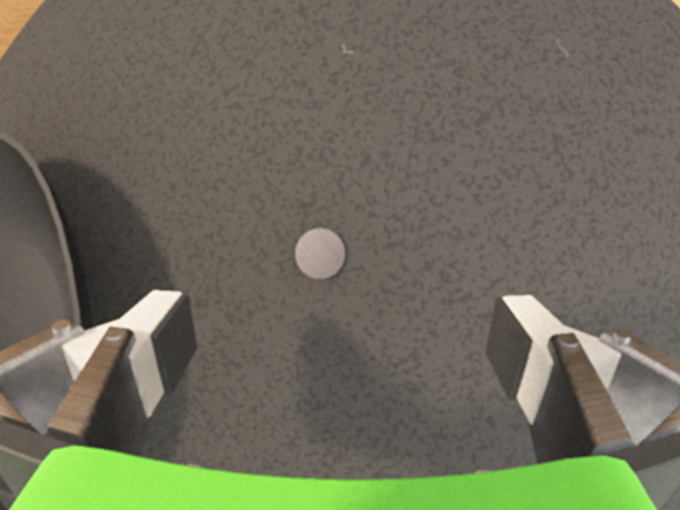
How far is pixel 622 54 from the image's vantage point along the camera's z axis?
0.134m

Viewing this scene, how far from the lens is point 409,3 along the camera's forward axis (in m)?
0.150

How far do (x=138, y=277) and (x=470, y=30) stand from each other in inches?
7.03

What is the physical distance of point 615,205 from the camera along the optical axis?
0.443 ft

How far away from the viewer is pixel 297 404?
15.4cm

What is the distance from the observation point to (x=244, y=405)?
158 millimetres

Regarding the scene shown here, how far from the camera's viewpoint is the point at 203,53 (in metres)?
0.165

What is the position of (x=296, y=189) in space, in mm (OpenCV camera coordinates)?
(-17, -25, 156)

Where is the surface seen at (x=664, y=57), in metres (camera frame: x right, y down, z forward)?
(0.149, -0.086, 0.130)

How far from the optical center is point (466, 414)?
5.65 inches

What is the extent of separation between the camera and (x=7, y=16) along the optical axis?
1.078 feet

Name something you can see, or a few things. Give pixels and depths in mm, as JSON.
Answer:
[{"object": "coin", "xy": [320, 252], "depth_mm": 152}]

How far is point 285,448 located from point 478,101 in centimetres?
15.8

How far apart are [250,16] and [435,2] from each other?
3.28 inches

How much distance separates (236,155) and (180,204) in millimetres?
33
